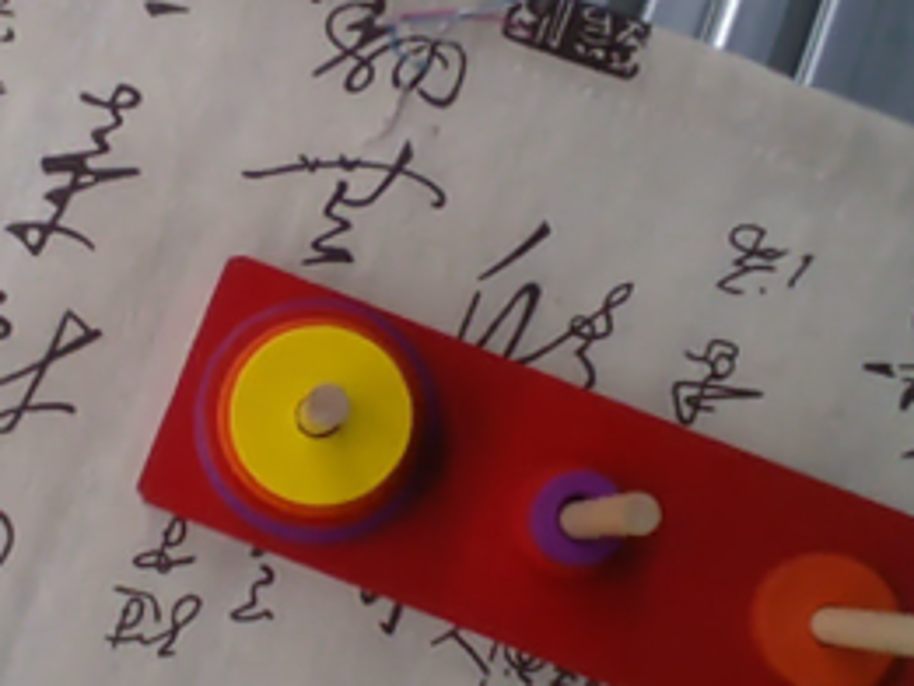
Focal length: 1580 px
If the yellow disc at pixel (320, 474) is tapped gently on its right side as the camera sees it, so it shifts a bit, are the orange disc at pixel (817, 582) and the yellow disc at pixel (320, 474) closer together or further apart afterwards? further apart
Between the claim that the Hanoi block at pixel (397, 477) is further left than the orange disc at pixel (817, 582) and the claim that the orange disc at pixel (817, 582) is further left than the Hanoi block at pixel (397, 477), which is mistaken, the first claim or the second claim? the second claim
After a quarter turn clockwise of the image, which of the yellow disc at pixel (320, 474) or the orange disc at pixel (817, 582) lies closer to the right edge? the yellow disc
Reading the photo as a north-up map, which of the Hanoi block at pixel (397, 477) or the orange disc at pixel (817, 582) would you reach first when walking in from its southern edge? the orange disc
